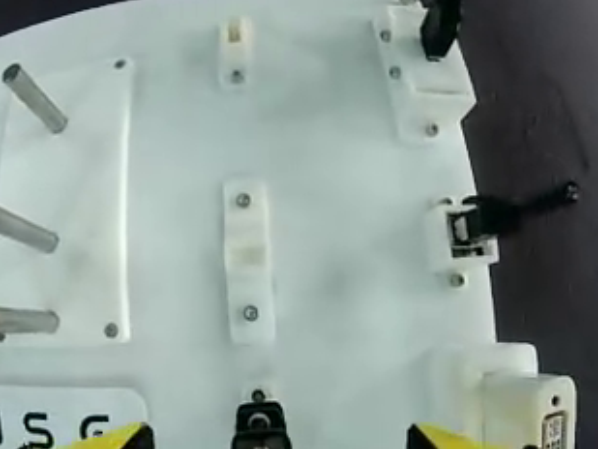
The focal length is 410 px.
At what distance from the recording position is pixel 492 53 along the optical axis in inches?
7.54

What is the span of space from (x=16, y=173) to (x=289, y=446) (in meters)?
0.15

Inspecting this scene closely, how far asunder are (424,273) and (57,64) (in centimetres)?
18.9

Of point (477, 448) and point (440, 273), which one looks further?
point (440, 273)

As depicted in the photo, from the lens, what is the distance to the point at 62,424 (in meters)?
0.12

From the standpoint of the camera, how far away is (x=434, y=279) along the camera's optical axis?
0.491ft

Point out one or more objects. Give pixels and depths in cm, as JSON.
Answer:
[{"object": "white board", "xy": [339, 124], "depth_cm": 16.2}]

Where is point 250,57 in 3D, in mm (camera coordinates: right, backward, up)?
(-20, -162, 71)

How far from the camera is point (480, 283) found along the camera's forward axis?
15.1cm

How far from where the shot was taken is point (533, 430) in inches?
3.32

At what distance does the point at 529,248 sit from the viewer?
0.17 metres

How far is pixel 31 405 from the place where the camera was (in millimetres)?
122

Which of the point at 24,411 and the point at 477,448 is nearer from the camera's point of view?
the point at 477,448

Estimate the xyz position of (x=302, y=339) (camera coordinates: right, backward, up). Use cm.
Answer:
(0.1, -14.0, -4.0)

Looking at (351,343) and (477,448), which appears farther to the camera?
(351,343)

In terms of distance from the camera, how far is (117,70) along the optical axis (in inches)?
6.13

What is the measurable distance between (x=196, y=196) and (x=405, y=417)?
0.373ft

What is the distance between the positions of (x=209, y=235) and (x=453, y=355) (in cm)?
9.6
